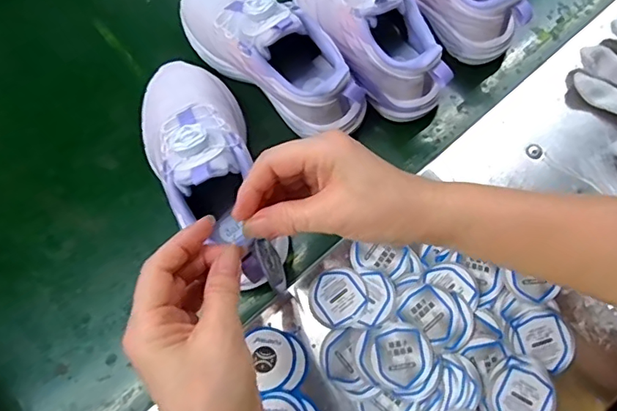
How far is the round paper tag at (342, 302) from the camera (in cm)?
42.0
